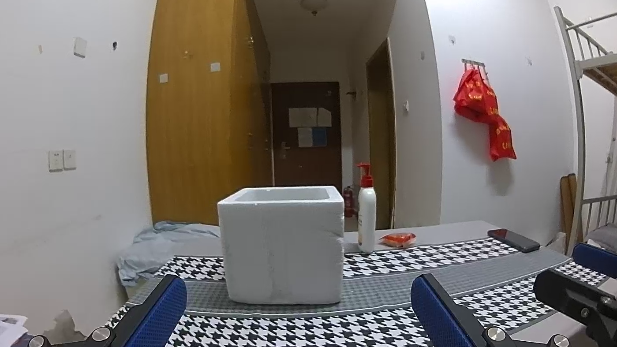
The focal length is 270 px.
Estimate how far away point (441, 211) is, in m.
1.530
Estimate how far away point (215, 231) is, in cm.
153.9
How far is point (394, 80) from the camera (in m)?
2.146
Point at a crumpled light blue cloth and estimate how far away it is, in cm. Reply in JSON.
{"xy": [164, 247], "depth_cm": 133.3}
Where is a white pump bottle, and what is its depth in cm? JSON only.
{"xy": [368, 216], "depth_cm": 58.8}
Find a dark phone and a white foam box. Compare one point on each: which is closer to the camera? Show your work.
Dark phone: pixel (513, 239), depth ≈ 53.7 cm
White foam box: pixel (282, 245), depth ≈ 38.1 cm
Compare the depths: 38.1 < 53.7
Closer to the camera: white foam box
